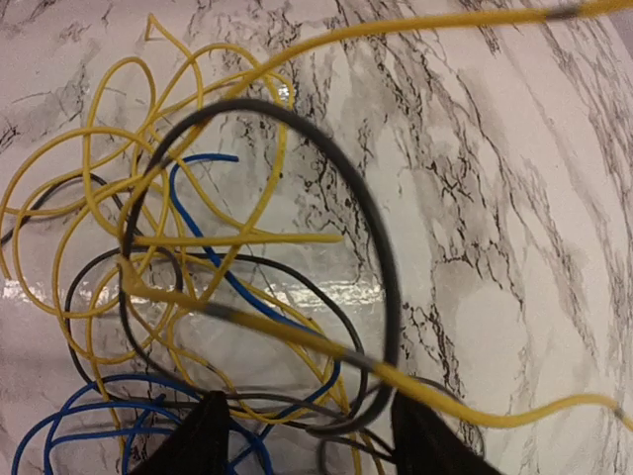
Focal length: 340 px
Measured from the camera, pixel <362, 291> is 122 mm away.
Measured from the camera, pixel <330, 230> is 124 mm away.
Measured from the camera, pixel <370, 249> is 126 mm away.
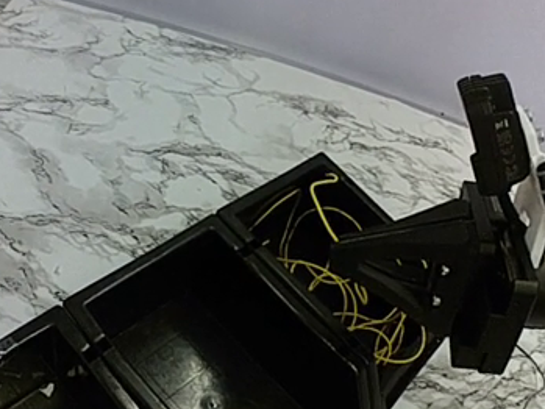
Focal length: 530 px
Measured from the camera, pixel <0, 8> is 541 mm away.
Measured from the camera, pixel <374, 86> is 700 mm away.
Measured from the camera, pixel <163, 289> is 354 mm away.
